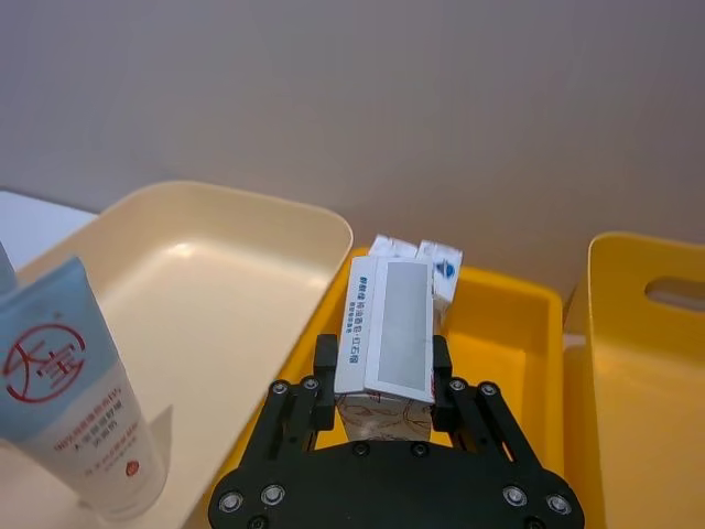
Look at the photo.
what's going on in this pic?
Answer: A black gripper has a white box between its fingers over a yellow bin, with a cream tray holding a blue and white tube on the left and another yellow bin on the right.
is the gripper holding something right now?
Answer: Yes, it is.
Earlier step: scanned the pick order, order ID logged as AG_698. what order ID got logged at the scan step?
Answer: AG_698
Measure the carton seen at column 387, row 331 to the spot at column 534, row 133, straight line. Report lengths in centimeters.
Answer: Approximately 23.7 centimetres.
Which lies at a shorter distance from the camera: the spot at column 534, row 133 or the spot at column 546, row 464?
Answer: The spot at column 546, row 464.
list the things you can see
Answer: A black gripper, white boxes, a blue and white squeeze tube, a cream tray and yellow bins.
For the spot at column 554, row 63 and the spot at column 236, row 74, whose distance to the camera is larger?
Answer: The spot at column 236, row 74.
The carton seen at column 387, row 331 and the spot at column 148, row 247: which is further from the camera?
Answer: The spot at column 148, row 247.
